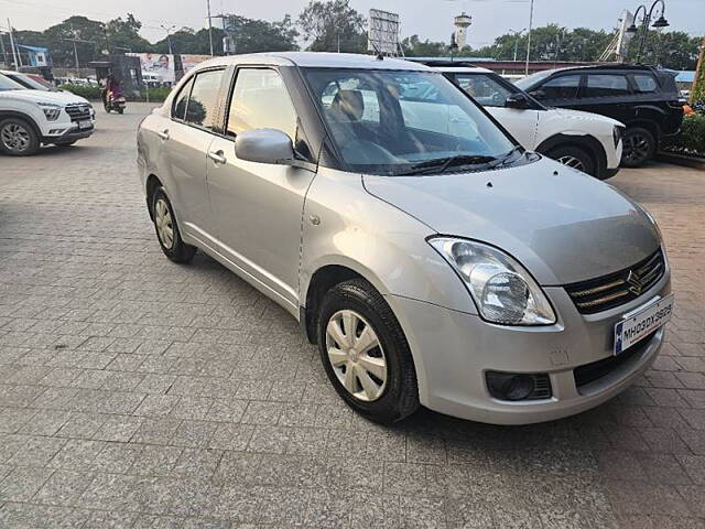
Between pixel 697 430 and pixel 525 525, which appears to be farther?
pixel 697 430

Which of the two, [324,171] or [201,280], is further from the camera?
[201,280]

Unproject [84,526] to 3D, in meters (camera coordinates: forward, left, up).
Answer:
(2.12, 1.04, -1.02)

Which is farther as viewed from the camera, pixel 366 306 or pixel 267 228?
pixel 267 228

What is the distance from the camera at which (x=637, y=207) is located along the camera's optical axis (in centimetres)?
291

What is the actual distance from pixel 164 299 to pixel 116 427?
168cm

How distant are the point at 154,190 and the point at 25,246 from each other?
171 centimetres

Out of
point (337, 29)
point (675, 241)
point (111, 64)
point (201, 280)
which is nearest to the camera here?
point (201, 280)

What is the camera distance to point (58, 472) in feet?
7.88

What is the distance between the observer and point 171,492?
229 centimetres

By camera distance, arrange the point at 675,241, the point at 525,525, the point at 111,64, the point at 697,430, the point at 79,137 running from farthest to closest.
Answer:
the point at 111,64 → the point at 79,137 → the point at 675,241 → the point at 697,430 → the point at 525,525

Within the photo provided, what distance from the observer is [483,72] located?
789 cm

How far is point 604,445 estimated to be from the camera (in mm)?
2607

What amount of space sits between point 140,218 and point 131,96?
32846 millimetres

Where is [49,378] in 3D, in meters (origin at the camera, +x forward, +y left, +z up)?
(3.14, 1.75, -0.66)

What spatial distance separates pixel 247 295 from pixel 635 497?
9.70 feet

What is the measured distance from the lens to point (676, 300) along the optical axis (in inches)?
169

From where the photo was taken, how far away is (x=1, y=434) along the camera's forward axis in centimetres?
265

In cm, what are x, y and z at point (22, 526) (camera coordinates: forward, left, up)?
(211, 128, -101)

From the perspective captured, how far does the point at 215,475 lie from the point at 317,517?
52cm

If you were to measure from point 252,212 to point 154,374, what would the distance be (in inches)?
44.2

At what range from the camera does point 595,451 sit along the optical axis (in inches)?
101

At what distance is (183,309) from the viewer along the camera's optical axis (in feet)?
13.4
